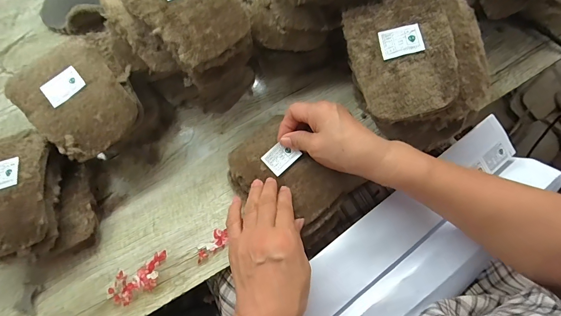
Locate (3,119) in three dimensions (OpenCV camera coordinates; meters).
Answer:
(-0.373, -0.052, 0.411)

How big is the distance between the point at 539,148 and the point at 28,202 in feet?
3.453

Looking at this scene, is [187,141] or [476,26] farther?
[187,141]

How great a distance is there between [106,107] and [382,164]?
0.945 ft

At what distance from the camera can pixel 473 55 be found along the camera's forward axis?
0.312 meters

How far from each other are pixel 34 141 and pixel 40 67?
8.1 centimetres

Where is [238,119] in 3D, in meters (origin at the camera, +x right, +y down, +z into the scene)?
(-0.055, -0.050, 0.402)

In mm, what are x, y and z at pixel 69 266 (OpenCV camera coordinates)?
(-243, 125, 350)

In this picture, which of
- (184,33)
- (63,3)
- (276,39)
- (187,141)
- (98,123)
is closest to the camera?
(184,33)

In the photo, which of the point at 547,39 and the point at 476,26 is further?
the point at 547,39

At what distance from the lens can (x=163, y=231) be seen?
0.361 metres

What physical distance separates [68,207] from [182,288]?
6.06 inches

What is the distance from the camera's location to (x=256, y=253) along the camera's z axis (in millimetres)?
278

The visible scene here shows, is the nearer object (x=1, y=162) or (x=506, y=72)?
(x=1, y=162)

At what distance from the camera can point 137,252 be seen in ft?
1.165

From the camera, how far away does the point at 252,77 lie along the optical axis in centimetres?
41.5

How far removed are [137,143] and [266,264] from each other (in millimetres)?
225

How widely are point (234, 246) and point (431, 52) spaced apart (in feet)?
0.895

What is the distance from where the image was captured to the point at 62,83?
326 mm

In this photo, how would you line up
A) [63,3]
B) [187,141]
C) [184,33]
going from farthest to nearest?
[63,3] → [187,141] → [184,33]

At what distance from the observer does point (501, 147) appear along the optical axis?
38.2 centimetres

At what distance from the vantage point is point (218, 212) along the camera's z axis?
369mm

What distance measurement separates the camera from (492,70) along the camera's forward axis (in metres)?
0.423
